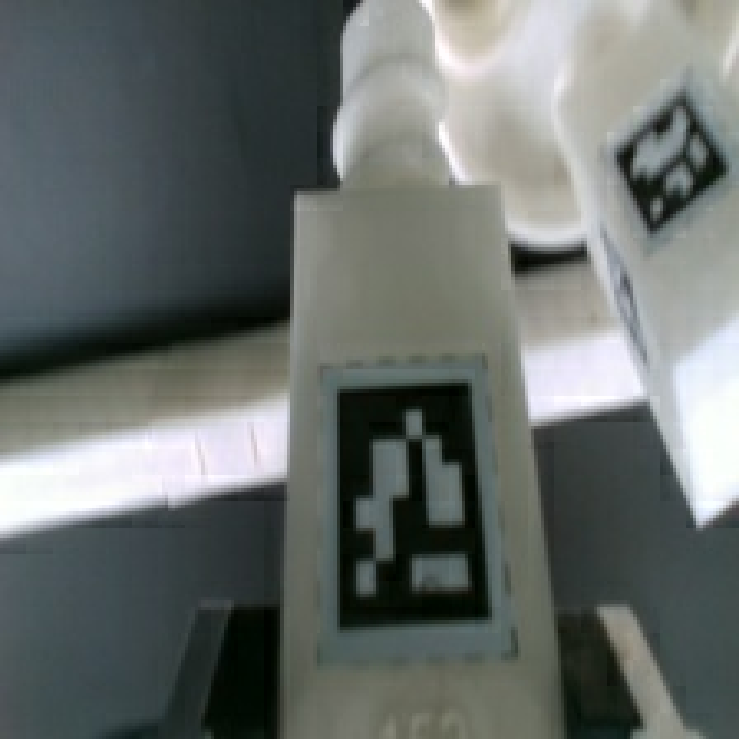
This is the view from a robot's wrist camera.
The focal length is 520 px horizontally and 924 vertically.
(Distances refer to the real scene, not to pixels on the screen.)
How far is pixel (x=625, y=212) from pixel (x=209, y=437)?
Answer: 139 millimeters
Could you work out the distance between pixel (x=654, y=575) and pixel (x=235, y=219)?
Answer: 237 millimeters
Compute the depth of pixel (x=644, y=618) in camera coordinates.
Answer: 290 millimeters
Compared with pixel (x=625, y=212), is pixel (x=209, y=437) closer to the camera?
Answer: no
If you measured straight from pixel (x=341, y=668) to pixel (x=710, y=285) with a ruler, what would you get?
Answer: 99 millimeters
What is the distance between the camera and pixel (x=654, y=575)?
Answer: 279 millimeters
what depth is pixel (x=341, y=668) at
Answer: 65 millimeters
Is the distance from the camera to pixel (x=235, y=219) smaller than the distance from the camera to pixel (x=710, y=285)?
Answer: no
